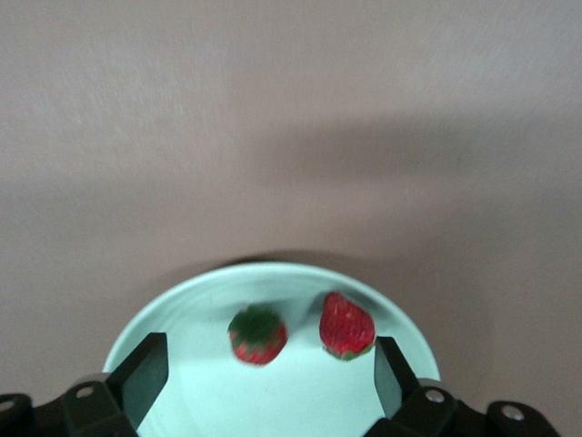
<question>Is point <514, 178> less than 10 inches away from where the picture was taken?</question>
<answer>Yes</answer>
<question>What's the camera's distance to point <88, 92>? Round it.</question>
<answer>Around 7 inches</answer>
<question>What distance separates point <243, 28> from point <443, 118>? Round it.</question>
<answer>Around 4 inches</answer>
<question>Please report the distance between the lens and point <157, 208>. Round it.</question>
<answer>Around 8 inches</answer>
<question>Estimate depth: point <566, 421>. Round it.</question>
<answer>Around 10 inches</answer>
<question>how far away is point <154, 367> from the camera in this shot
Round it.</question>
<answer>Around 5 inches</answer>
